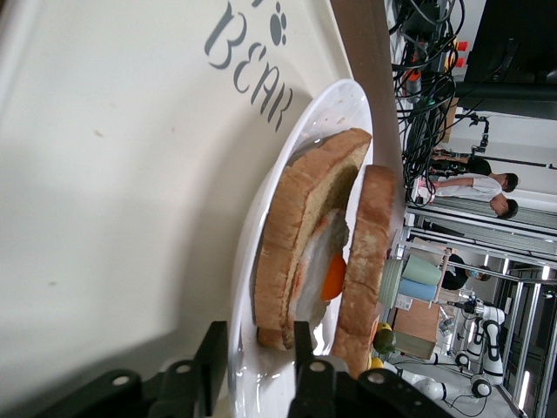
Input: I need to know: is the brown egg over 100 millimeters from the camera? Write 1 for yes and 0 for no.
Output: This image doesn't seem to have a brown egg in it.
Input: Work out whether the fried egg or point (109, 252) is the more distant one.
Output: The fried egg.
